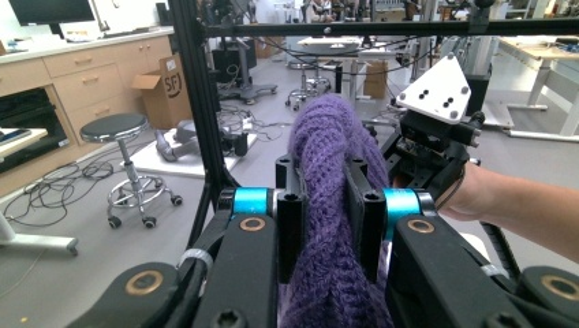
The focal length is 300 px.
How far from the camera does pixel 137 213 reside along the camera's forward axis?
1.74 meters

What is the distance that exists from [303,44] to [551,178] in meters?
1.97

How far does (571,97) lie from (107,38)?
380.3 cm

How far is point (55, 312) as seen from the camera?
1203mm

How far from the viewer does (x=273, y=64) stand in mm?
5328

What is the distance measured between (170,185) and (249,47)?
266.2 centimetres

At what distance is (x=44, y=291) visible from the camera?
1.29m

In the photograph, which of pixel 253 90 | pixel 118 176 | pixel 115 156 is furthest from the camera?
pixel 253 90

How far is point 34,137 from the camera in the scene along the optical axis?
47.44 inches

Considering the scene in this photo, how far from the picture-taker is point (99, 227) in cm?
164.8

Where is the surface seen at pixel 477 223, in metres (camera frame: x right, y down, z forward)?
(1.014, 0.325, 1.574)

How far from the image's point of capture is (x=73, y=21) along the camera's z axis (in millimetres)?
2587

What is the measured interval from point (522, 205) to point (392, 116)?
8.722 ft

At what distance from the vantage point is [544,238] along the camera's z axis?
0.34 m

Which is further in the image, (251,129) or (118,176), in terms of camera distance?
(251,129)

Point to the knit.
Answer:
(328,205)

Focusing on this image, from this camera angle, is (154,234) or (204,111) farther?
(154,234)

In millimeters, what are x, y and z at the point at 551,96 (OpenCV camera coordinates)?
(2822, -715, 3148)
